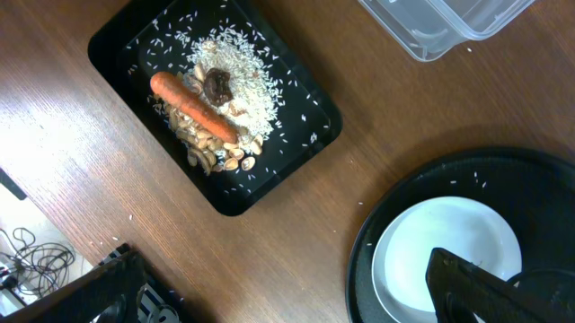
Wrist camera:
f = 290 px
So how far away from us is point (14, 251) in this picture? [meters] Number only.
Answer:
1.240
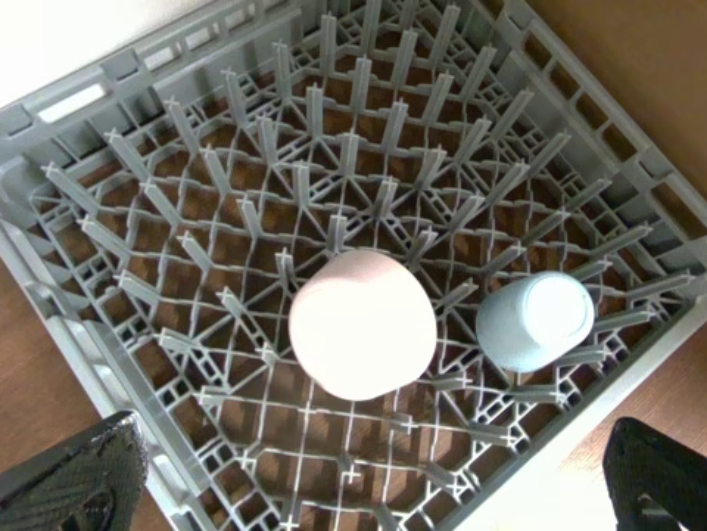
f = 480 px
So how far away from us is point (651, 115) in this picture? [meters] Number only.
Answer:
0.448
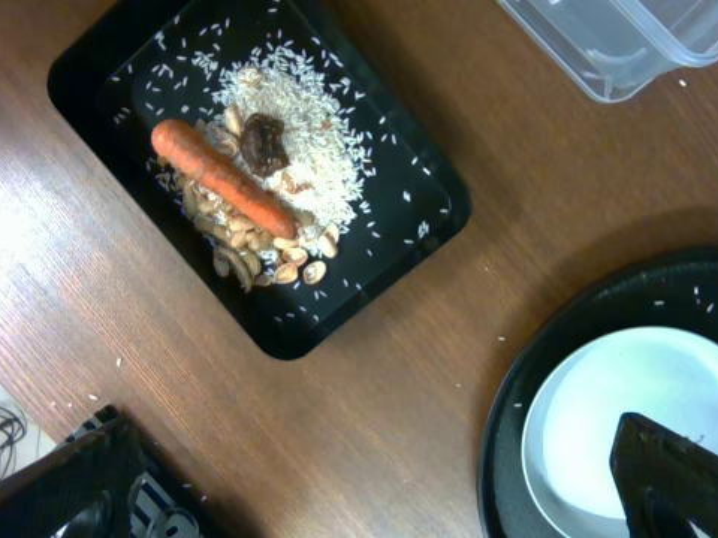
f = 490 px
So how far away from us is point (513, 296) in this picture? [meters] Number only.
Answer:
0.374
